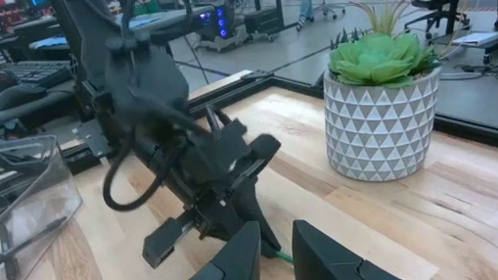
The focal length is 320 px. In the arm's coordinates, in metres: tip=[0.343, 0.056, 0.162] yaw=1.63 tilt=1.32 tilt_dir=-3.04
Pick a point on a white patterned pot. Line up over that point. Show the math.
White patterned pot: pixel (378, 116)
Spot straight below the gripper: below the image
Offset right in the image ~ 0.124 m
Offset up in the image ~ 0.247 m
Image right, in the arm's axes = (cos(yaw), sin(yaw)) = (cos(1.63), sin(1.63)) = (-0.059, 0.998)
Image up, in the arm's axes = (-sin(yaw), cos(yaw)) = (-0.998, -0.059)
Move = offset right * image right + offset up * image up = 0.124 * (-0.059, 0.998) + 0.247 * (-0.998, -0.059) = (-0.254, 0.109) m
Target = tip + move = (0.343, 0.056) + (-0.254, 0.109) = (0.089, 0.165) m
Distance to move = sqrt((-0.254)**2 + 0.109**2) = 0.276 m
Lined up before moving (within 0.02 m)? 0.276 >= 0.02, so no
